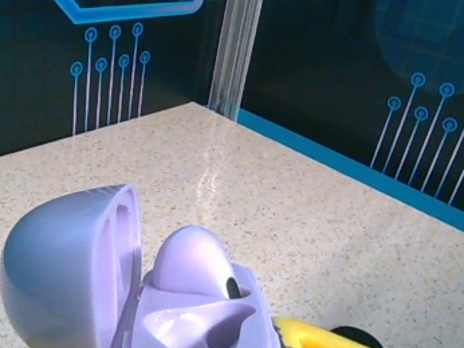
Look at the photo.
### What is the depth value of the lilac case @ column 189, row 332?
Close to 3 in.

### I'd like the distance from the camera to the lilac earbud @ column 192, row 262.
The depth is 3 in.

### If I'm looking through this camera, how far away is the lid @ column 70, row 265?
Estimated at 2 in.

